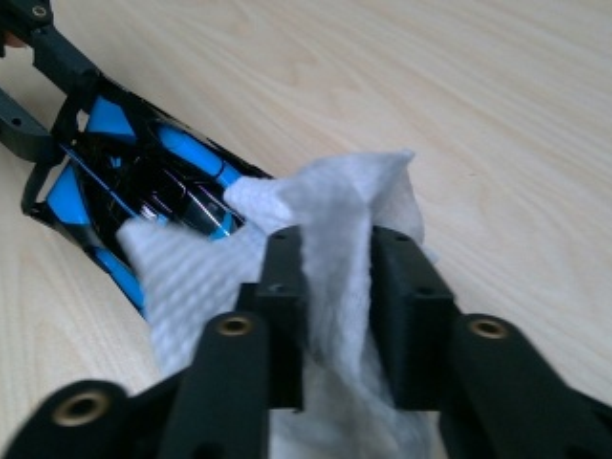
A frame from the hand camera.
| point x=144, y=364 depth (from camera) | 15 cm |
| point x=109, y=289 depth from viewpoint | 17 cm |
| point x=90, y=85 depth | 17 cm |
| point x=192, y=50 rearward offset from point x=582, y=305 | 13 cm |
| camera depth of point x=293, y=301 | 7 cm |
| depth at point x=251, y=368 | 6 cm |
